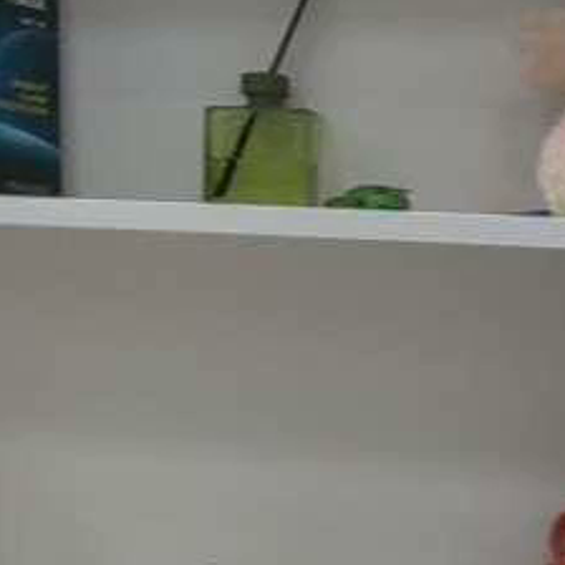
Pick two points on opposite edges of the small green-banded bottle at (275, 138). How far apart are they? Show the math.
True size: about 9.4 cm
Endpoints: (205, 138), (319, 138)
Apparent size = 319 - 205 = 114 px
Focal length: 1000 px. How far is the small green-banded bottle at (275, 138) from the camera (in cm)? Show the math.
Depth = focal length * true size / apparent size = 1000 * 9.4 / 114 = 82.5 cm
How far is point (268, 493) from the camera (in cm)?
87.8
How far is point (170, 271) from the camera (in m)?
0.872
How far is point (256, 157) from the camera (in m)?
0.813
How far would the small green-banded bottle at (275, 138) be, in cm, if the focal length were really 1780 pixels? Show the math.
Depth = focal length * true size / apparent size = 1780 * 9.4 / 114 = 146.8 cm
